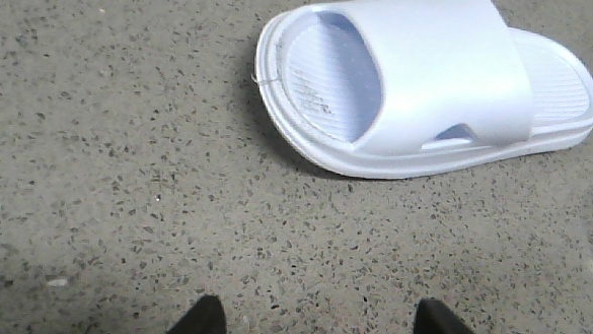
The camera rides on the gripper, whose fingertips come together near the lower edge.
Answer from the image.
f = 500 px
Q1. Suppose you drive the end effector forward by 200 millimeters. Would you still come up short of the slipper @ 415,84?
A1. No

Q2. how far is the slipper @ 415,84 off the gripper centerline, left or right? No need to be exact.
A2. Right by 4 centimeters

